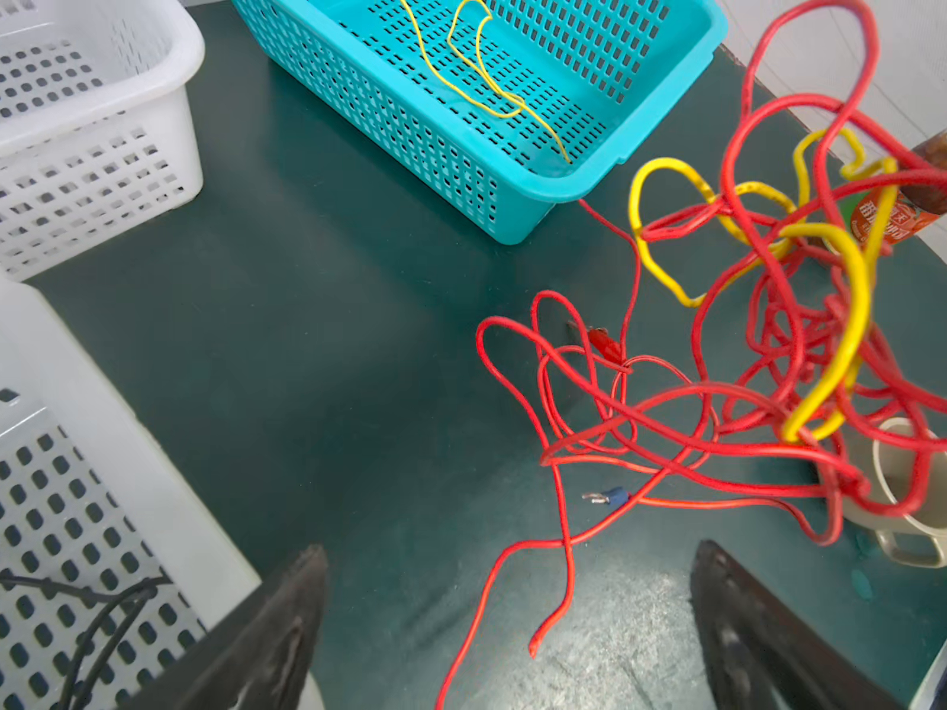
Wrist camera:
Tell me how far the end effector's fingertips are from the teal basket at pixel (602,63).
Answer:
42.2 centimetres
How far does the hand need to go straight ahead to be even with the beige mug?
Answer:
11.0 centimetres
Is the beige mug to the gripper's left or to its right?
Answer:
right
